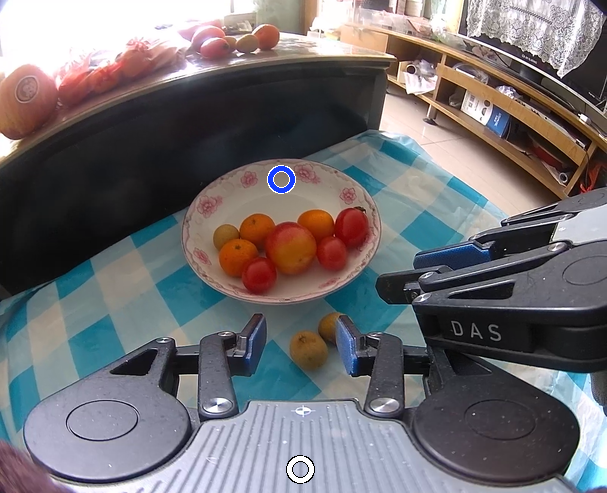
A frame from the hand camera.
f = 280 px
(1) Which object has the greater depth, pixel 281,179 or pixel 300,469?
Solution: pixel 281,179
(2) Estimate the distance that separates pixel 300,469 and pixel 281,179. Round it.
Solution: 30 cm
